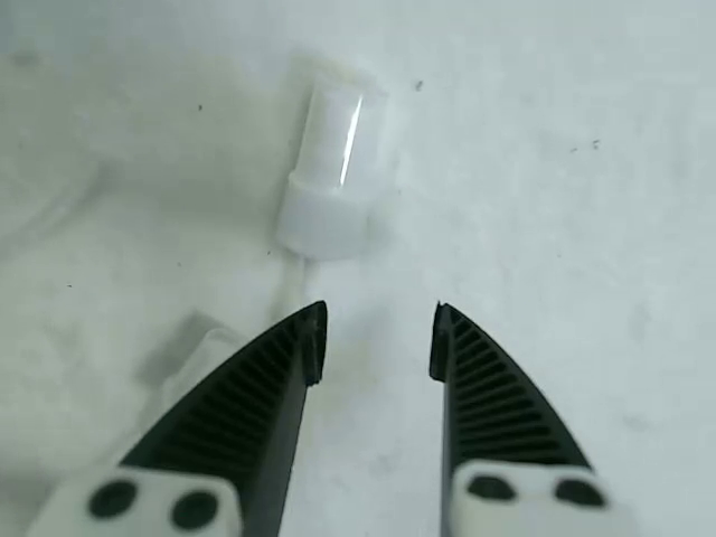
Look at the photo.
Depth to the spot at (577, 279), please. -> 5.8 inches.
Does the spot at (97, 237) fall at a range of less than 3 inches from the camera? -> No.
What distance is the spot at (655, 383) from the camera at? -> 6.3 inches.
